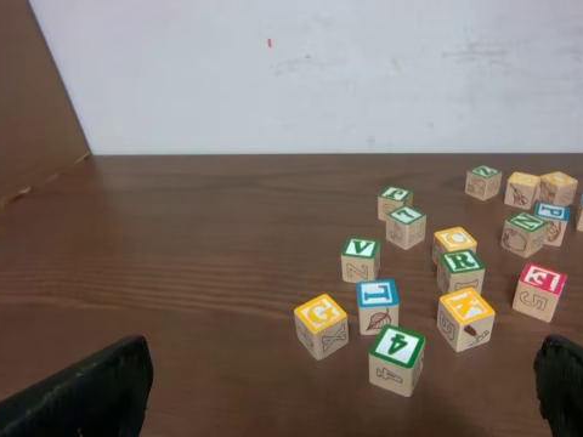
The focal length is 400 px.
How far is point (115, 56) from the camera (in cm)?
59.2
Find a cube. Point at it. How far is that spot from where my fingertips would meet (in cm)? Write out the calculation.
Where the fingertips would meet: at (336, 358), depth ~ 9.5 cm
Cube: at (397, 352), depth ~ 25.9 cm
Forward = object depth - fingertip depth = 25.9 - 9.5 = 16.4 cm
Right of the fingertips ~ 3.9 cm
Down from the fingertips ~ 5.4 cm
Straight-line distance = sqrt(forward**2 + right**2 + down**2) = sqrt(16.4**2 + 3.9**2 + 5.4**2) = 17.7 cm
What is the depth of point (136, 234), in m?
0.455
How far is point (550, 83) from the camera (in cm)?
53.5
